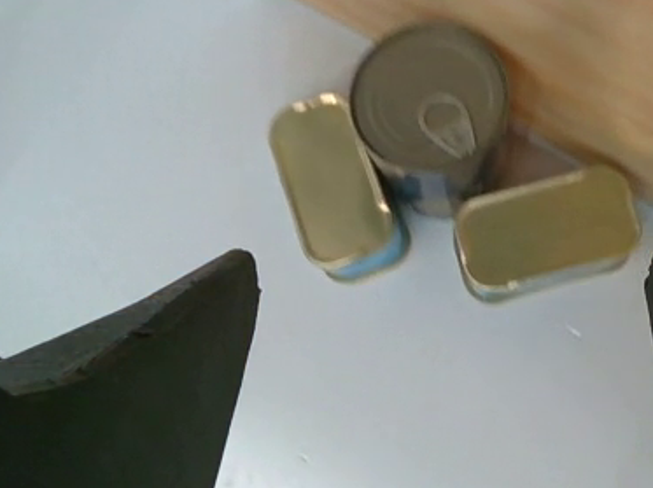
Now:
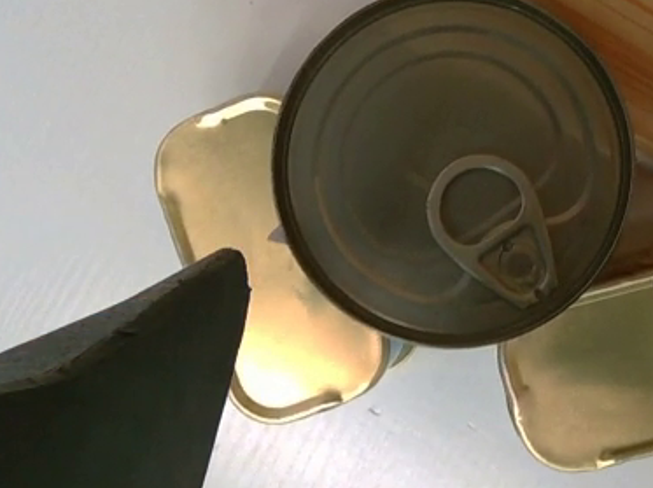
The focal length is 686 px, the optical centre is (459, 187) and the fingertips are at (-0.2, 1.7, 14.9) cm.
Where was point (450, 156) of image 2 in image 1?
[429, 96]
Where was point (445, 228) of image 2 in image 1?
[426, 126]
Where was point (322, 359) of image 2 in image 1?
[359, 231]
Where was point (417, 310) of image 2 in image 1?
[413, 160]
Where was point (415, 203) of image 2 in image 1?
[413, 116]
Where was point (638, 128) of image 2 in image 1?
[527, 115]
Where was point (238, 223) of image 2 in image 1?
[315, 161]
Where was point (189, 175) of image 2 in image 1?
[289, 136]
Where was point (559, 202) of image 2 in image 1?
[477, 113]
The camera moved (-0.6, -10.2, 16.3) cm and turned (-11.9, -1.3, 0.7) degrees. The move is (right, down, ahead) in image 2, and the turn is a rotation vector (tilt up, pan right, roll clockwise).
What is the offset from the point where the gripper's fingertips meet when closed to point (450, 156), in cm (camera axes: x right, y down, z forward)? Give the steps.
In image 1: (429, 96)
Lens distortion: small
Without the rotation = (429, 96) rotated by (11.9, 1.3, -0.7) degrees = (441, -55)
Disparity in y = -55 - 156 = -211 px
Pixels from centre = -55 - 187 = -242 px
Depth = (focal length · move down - pixels from centre · move ahead) / disparity = (686 · (-10.2) - (-242) · 16.3) / (-211) = (-6997.2 - (-3944.6)) / (-211) = -3052.6 / (-211) = 14.5 cm
Right of the camera = (x - centre x) · depth / focal length = (450 - 459) · 14.5 / 686 = -0.2 cm
Down from the camera = (y - centre y) · depth / focal length = (156 - 187) · 14.5 / 686 = -0.7 cm
Offset = (right, down, depth) - fingertips = (-0.2, -0.7, 14.5) - (-0.2, 1.7, 14.9) = (0.0, -2.4, -0.4) cm
Would closing now pinch that exact spot? no
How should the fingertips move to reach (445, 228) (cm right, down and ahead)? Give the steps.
In image 1: (426, 126)
Lens distortion: small
Without the rotation = (426, 126) rotated by (11.9, 1.3, -0.7) degrees = (439, -22)
Disparity in y = -22 - 228 = -250 px
Pixels from centre = -22 - 187 = -209 px
Depth = (focal length · move down - pixels from centre · move ahead) / disparity = (686 · (-10.2) - (-209) · 16.3) / (-250) = (-6997.2 - (-3406.7)) / (-250) = -3590.5 / (-250) = 14.4 cm
Right of the camera = (x - centre x) · depth / focal length = (445 - 459) · 14.4 / 686 = -0.3 cm
Down from the camera = (y - centre y) · depth / focal length = (228 - 187) · 14.4 / 686 = 0.9 cm
Offset = (right, down, depth) - fingertips = (-0.3, 0.9, 14.4) - (-0.2, 1.7, 14.9) = (-0.1, -0.8, -0.5) cm
Would closing now pinch that exact spot? yes
